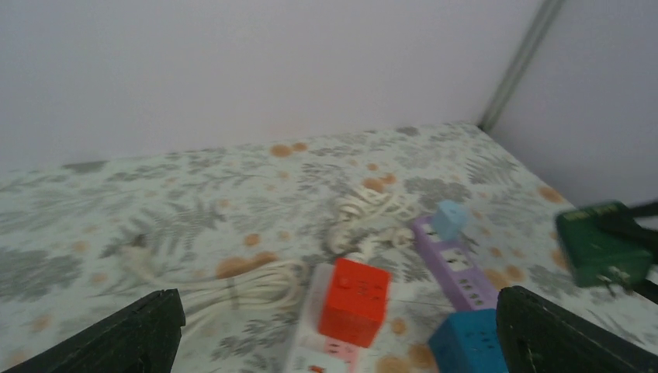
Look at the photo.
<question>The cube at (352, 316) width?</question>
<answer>57 mm</answer>
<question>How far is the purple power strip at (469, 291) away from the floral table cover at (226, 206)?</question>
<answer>355 mm</answer>
